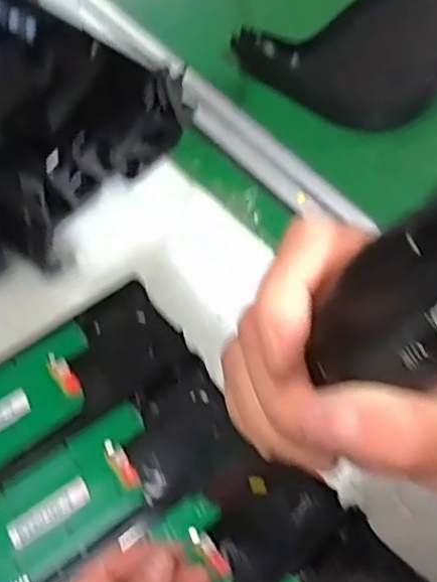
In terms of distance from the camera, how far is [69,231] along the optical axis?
1.571 ft

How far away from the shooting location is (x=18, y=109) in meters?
0.40

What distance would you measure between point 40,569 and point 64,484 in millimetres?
46

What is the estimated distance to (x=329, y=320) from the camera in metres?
0.17

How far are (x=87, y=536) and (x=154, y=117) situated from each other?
0.972 ft

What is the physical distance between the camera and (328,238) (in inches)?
6.62

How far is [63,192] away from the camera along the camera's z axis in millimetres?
448

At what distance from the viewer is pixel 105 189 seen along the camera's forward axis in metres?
0.50

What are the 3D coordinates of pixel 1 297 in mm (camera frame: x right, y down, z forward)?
(-158, 3, 436)

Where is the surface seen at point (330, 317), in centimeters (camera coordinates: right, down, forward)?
(3.0, 0.6, 16.9)

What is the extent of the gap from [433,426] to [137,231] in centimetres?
36.3

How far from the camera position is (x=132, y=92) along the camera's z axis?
449 mm

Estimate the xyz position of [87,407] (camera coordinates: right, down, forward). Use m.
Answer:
(-0.088, 0.075, 0.406)

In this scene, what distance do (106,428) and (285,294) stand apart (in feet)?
0.87

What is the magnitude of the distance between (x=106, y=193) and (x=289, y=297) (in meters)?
0.37

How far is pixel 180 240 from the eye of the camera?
487 mm

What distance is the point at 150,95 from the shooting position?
0.43 meters
